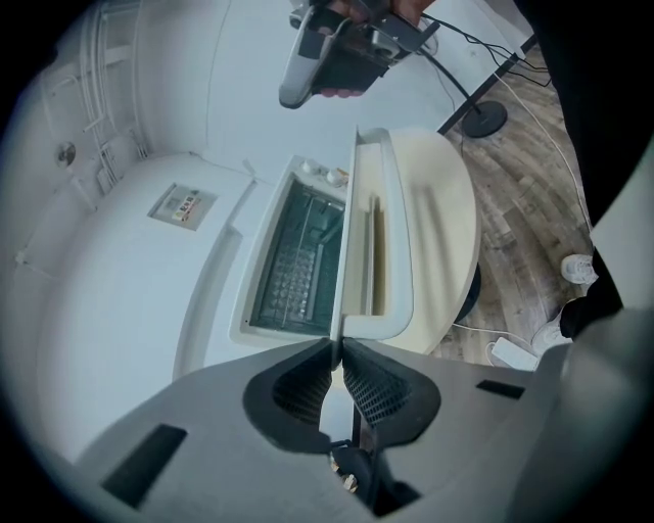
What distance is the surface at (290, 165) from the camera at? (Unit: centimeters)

about 32.5 centimeters

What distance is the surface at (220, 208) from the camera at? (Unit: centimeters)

about 119.0 centimeters

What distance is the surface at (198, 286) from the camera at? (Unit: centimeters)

about 94.0 centimeters

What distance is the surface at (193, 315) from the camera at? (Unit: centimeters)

about 89.6 centimeters

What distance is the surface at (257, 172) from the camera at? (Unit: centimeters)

about 143.0 centimeters

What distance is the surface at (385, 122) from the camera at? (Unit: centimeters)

about 98.7 centimeters

